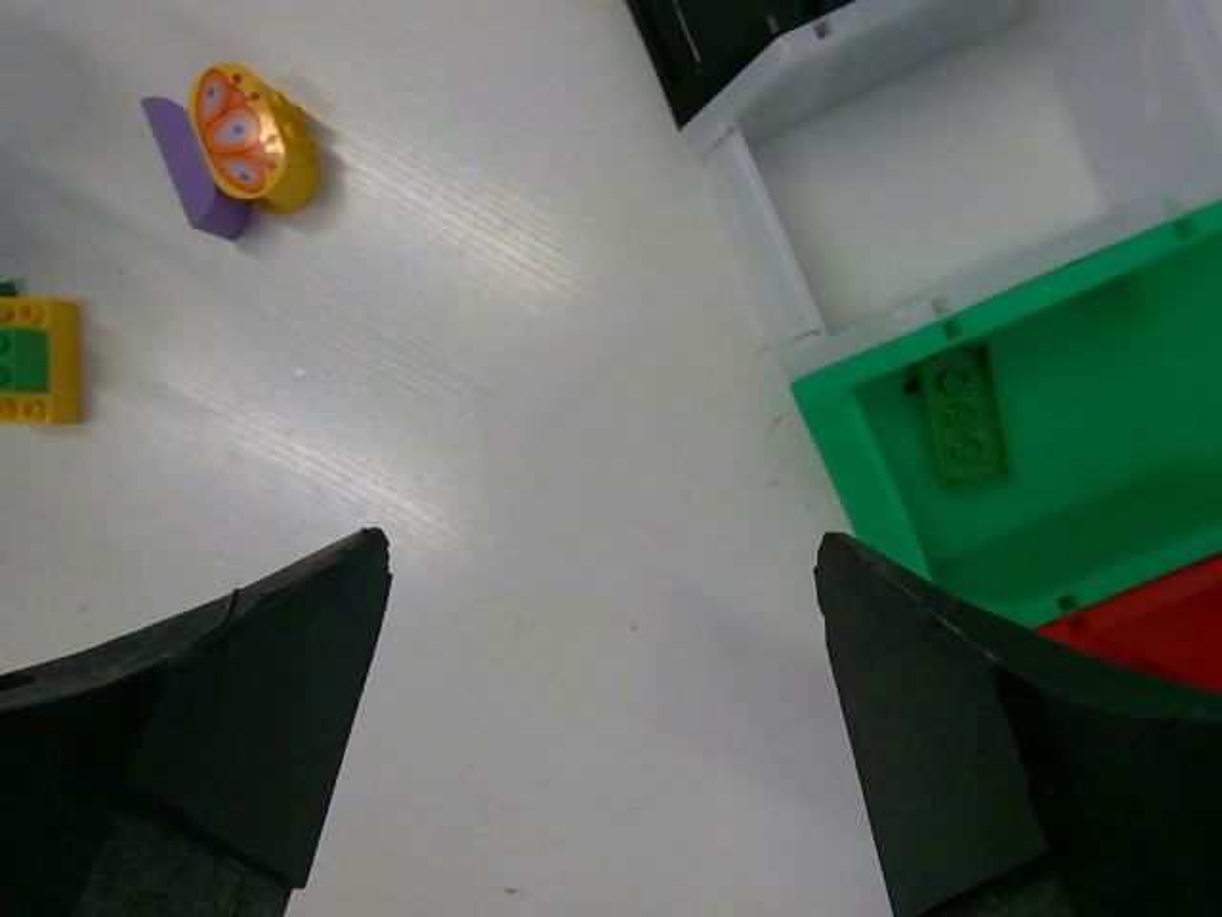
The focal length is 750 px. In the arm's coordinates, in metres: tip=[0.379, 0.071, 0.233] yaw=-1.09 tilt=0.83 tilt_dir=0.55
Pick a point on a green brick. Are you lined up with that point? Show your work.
Green brick: at (23, 348)
Spot straight below the gripper: (656, 471)
Offset right in the picture ≈ -0.304 m
Offset up in the picture ≈ 0.060 m
Picture right, in the arm's axes = (cos(yaw), sin(yaw)) = (cos(-1.09), sin(-1.09)) = (0.462, -0.887)
Picture up, in the arm's axes = (-sin(yaw), cos(yaw)) = (0.887, 0.462)
Move = offset right × picture right + offset up × picture up = -0.304 × (0.462, -0.887) + 0.060 × (0.887, 0.462) = (-0.087, 0.297) m
New position = tip + move = (0.379, 0.071) + (-0.087, 0.297) = (0.292, 0.368) m
Distance to move = √((-0.087)² + 0.297²) = 0.309 m
Lined up (within 0.02 m)? 0.309 ≥ 0.02, so no
